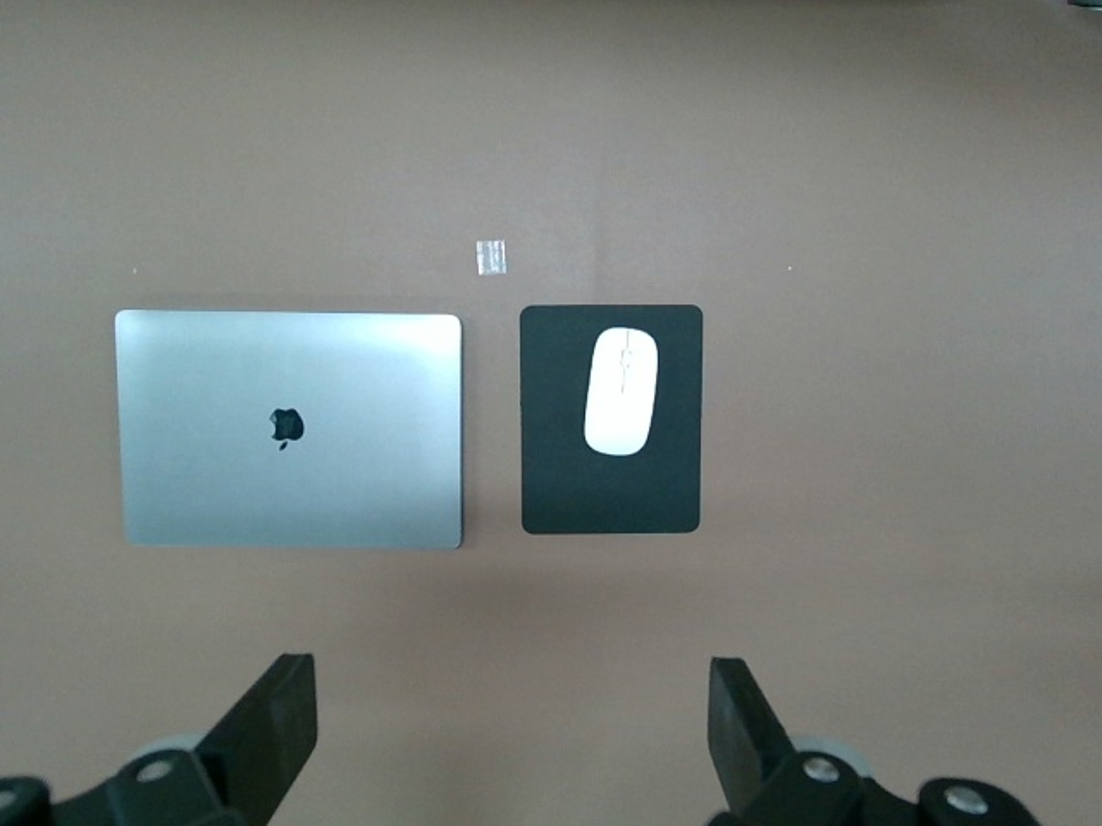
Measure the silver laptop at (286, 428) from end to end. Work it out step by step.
Physical span: about 30.2 cm
Edges: (121, 427), (460, 431)
Span in pixels = sqrt((460 - 121)^2 + (431 - 427)^2) = 339 px
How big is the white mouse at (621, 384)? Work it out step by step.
Physical span: about 11.4 cm
Edges: (613, 455), (629, 329)
Span in pixels = sqrt((629 - 613)^2 + (455 - 329)^2) = 127 px
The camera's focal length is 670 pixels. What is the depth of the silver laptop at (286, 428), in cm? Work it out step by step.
Distance from the camera = focal length * physical span / span in pixels = 670 * 30.2 / 339 = 59.7 cm
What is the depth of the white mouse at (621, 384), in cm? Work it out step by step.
Distance from the camera = focal length * physical span / span in pixels = 670 * 11.4 / 127 = 60.1 cm
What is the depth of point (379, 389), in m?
0.586
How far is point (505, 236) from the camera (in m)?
0.585
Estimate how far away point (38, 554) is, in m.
0.608
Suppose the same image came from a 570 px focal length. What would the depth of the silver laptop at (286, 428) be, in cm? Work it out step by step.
Distance from the camera = focal length * physical span / span in pixels = 570 * 30.2 / 339 = 50.8 cm
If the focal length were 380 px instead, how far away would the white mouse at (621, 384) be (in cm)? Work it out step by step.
Distance from the camera = focal length * physical span / span in pixels = 380 * 11.4 / 127 = 34.1 cm
